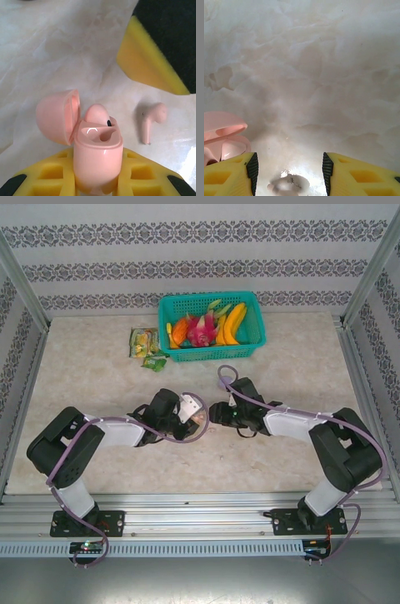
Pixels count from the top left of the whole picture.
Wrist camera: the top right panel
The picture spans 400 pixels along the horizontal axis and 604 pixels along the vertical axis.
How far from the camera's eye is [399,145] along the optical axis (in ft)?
0.32

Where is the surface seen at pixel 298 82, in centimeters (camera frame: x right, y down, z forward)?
(-0.3, -1.2, 12.9)

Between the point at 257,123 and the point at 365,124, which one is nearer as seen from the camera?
the point at 365,124

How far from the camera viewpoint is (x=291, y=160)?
13.0 centimetres

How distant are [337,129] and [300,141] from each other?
3.1cm

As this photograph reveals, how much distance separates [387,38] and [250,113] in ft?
0.41

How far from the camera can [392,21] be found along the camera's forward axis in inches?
3.99

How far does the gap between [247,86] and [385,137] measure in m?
0.12

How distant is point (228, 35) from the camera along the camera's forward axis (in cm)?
16.6

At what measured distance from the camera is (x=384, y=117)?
10.2cm

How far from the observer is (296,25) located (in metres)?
0.13

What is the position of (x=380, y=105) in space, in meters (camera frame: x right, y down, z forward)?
(0.048, 0.004, 0.103)

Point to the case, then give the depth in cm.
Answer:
(208, 143), 10.6 cm

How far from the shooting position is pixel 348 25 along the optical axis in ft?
0.37

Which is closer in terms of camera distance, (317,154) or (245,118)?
(317,154)

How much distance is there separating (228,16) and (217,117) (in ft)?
0.39

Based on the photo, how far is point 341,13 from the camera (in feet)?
0.38

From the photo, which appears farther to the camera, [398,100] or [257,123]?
[257,123]
